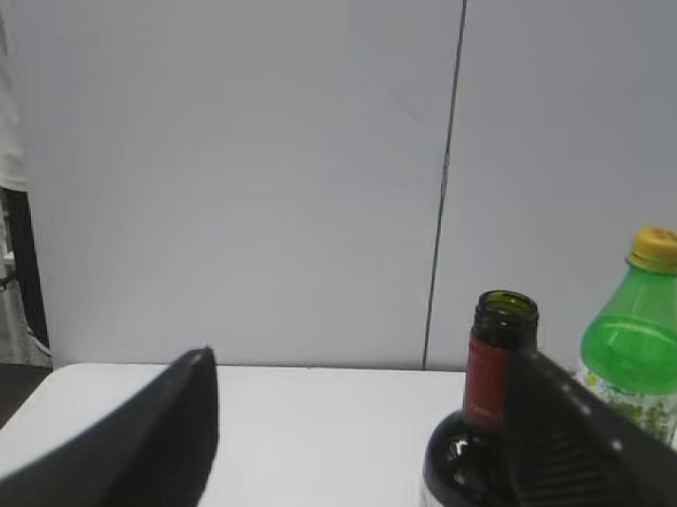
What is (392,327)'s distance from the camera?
1.989ft

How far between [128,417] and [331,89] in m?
0.454

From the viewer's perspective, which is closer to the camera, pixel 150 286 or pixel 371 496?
pixel 371 496

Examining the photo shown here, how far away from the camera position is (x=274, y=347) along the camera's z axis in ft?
2.017

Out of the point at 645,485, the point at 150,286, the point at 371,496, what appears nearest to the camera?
the point at 645,485

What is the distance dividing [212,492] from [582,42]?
0.488 meters

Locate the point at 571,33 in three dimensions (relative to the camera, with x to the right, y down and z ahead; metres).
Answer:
(0.204, -0.193, 0.488)

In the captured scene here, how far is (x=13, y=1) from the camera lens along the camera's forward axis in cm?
47.7

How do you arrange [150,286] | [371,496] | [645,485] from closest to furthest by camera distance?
[645,485] < [371,496] < [150,286]

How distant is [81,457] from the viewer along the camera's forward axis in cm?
7.9

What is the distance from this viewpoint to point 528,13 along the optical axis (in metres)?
0.482

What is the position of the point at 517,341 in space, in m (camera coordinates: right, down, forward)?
(0.084, 0.041, 0.264)

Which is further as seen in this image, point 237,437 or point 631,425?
point 237,437

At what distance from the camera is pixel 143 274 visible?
578 millimetres

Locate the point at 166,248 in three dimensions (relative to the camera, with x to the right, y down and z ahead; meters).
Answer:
(-0.171, -0.005, 0.566)

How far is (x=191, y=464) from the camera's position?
0.104 metres

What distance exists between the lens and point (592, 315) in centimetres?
59.8

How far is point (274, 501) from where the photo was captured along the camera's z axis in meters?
0.443

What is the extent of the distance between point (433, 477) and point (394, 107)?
33.8 centimetres

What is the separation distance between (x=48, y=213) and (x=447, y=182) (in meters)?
0.384

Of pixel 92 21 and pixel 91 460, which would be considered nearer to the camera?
pixel 91 460

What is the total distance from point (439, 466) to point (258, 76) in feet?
1.201
